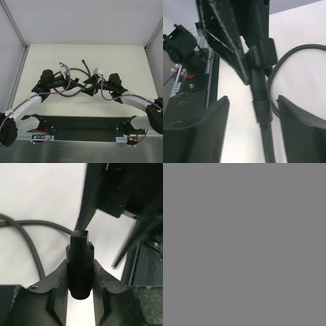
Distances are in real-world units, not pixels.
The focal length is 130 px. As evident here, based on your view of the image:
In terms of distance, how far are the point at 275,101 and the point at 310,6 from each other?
481 mm

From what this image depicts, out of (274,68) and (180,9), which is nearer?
(274,68)

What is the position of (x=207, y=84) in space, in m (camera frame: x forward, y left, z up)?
(0.429, 0.115, -0.010)

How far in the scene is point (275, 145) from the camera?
0.27 meters

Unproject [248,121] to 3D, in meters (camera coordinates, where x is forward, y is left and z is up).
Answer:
(0.324, -0.009, -0.098)

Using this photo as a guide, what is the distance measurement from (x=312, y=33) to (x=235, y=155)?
446 millimetres

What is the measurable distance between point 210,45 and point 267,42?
0.09 m

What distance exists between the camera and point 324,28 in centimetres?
43.9

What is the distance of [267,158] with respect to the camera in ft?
0.50

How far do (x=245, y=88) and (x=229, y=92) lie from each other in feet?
0.16

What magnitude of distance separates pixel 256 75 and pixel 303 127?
3.15 inches

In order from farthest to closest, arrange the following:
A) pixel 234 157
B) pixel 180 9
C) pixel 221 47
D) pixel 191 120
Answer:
pixel 180 9, pixel 234 157, pixel 221 47, pixel 191 120

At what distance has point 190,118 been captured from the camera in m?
0.09

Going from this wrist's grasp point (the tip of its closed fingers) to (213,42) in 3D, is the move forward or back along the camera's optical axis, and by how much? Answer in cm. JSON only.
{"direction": "forward", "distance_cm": 2.6}

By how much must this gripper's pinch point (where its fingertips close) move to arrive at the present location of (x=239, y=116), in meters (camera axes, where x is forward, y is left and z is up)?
(0.190, 0.024, -0.070)

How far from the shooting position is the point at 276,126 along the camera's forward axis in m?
0.29

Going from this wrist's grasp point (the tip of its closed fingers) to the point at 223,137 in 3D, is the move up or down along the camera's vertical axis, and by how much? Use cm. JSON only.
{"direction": "down", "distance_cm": 3.1}

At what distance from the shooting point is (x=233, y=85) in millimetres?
405

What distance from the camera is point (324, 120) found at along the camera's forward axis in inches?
2.97

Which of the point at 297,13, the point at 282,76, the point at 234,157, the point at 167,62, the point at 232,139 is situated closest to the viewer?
the point at 234,157

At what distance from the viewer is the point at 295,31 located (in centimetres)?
47.6

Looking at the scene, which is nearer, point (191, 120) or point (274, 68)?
point (191, 120)

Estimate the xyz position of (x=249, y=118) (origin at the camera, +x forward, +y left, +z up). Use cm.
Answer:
(32.7, -1.3, -9.2)

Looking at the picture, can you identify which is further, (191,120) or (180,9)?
(180,9)

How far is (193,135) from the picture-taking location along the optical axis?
0.07 metres

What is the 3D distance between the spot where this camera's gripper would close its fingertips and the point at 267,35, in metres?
0.07

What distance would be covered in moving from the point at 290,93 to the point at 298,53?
0.496 ft
